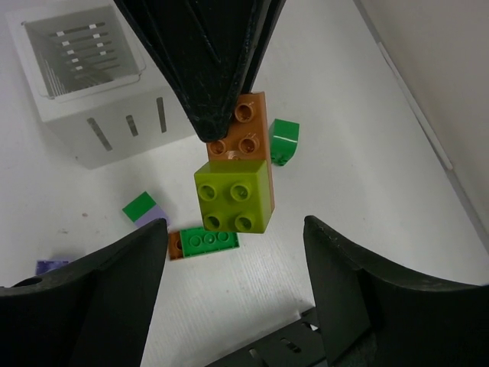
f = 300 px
Does the orange lego at column 247, row 141 fall short of being as close to the camera as the green lego at column 284, row 131? no
Would the camera flash's light be weaker by the time it reached the yellow-green lego at column 233, row 187 than at the green lego at column 284, row 131? no
If the photo were rotated 90 degrees clockwise, which would be further left: the green lego at column 284, row 131 or the yellow-green lego at column 233, row 187? the yellow-green lego
